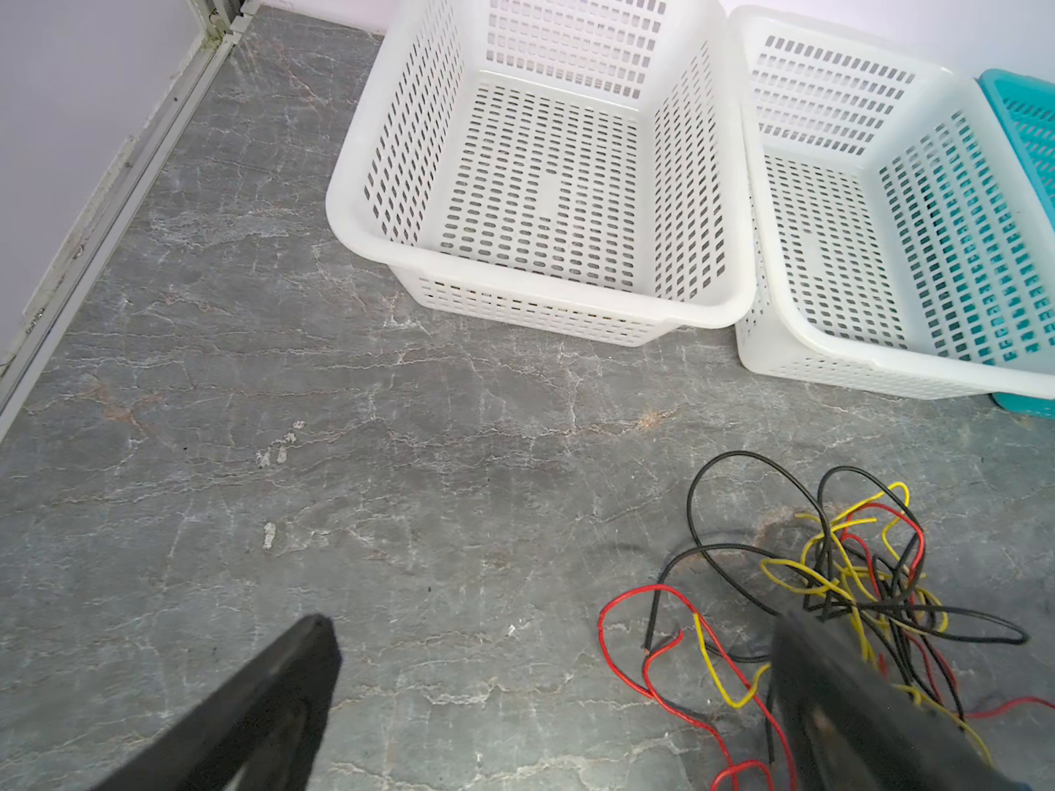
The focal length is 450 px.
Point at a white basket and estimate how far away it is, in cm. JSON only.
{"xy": [540, 179], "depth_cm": 41.9}
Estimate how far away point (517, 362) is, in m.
0.353
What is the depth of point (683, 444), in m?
0.351
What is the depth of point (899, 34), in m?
0.464
